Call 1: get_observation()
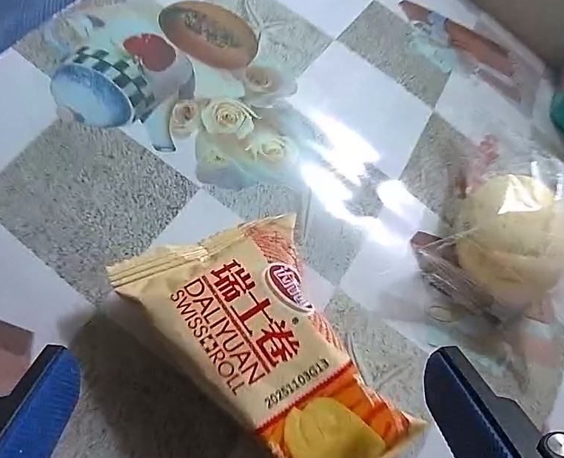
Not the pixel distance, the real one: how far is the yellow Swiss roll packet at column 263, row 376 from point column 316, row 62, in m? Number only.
0.16
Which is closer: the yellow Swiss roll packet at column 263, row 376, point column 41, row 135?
yellow Swiss roll packet at column 263, row 376
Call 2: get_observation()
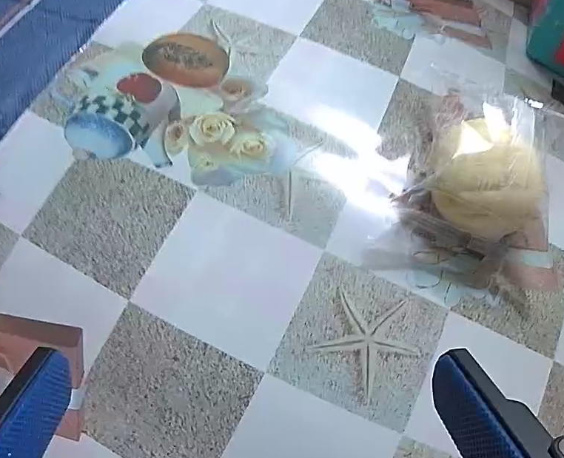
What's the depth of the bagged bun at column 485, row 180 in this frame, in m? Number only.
0.19
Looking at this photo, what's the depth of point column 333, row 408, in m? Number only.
0.18
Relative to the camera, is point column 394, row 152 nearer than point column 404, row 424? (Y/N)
N.
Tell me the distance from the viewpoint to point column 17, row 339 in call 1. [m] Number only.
0.13
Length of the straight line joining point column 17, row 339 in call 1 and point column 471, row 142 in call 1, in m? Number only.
0.24
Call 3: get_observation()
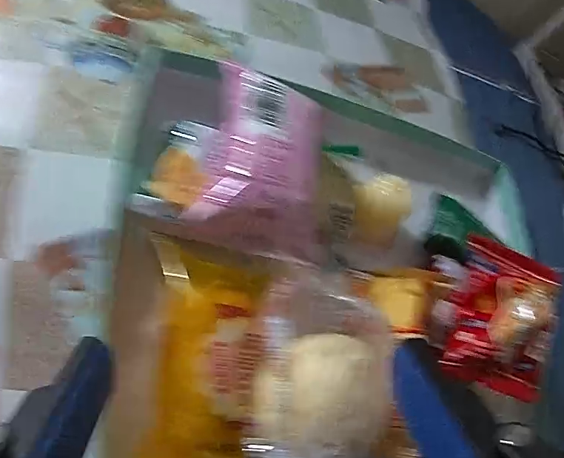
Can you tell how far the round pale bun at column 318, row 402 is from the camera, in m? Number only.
0.16
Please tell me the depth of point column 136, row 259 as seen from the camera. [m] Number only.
0.20
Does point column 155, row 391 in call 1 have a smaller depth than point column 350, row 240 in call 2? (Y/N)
Y.
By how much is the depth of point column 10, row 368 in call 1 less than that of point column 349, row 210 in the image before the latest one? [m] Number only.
0.09
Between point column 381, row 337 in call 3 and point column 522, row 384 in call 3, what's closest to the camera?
point column 381, row 337 in call 3
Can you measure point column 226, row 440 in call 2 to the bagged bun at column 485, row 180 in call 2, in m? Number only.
0.16
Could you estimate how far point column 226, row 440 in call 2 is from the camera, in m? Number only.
0.17
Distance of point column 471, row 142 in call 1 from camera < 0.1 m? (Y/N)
N.
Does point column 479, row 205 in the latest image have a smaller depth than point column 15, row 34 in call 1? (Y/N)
N.
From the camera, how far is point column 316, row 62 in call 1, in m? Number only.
0.22
